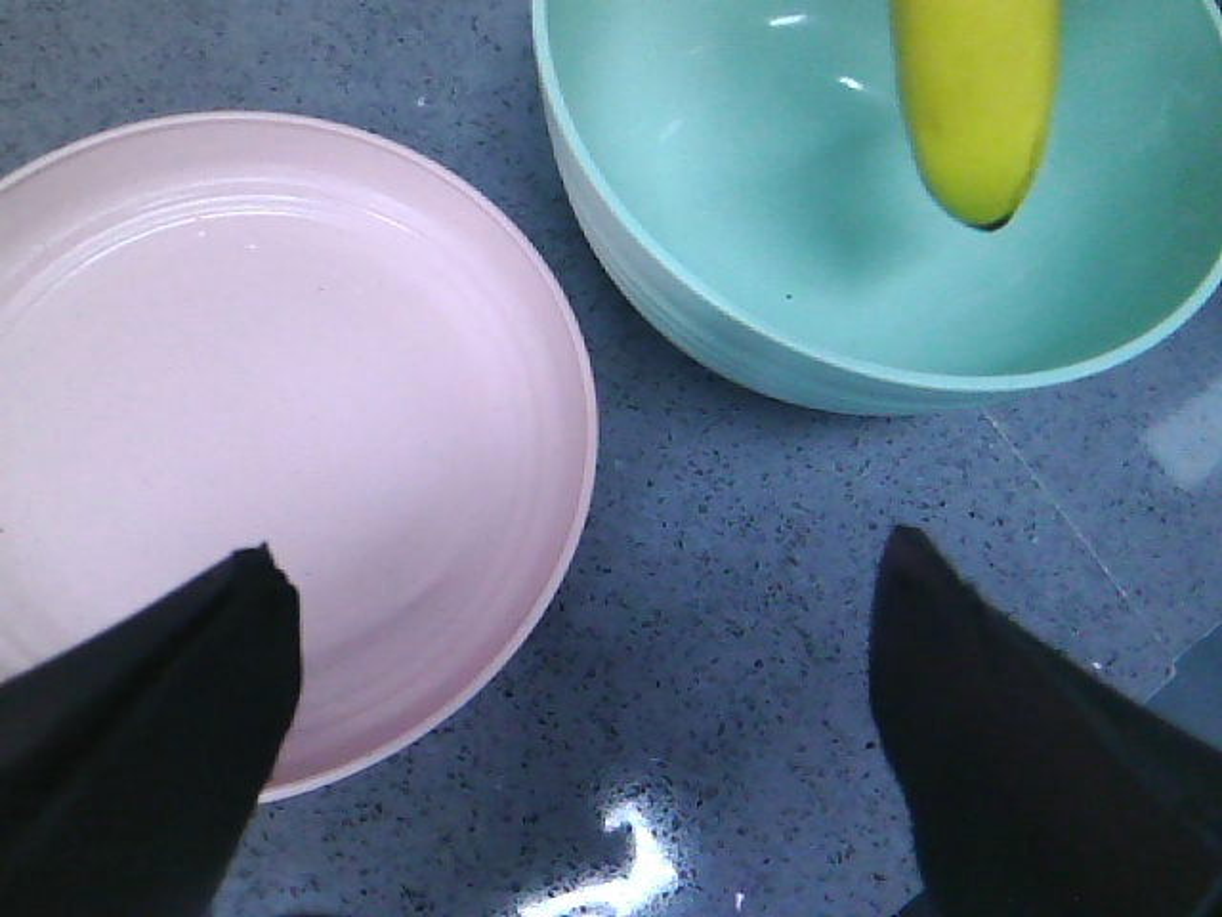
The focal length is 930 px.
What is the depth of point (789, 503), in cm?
29.6
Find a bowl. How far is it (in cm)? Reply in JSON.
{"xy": [753, 205], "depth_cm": 32.1}
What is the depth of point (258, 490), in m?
0.269
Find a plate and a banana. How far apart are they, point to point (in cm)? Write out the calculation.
Plate: pixel (277, 335), depth ≈ 28.6 cm
Banana: pixel (974, 58), depth ≈ 20.2 cm
Gap across the image ≈ 18.7 cm
Depth gap = 28.6 - 20.2 = 8.4 cm
Straight-line distance = sqrt(gap across the image^2 + depth gap^2) = sqrt(18.7^2 + 8.4^2) = 20.5 cm
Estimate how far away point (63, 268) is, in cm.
27.8
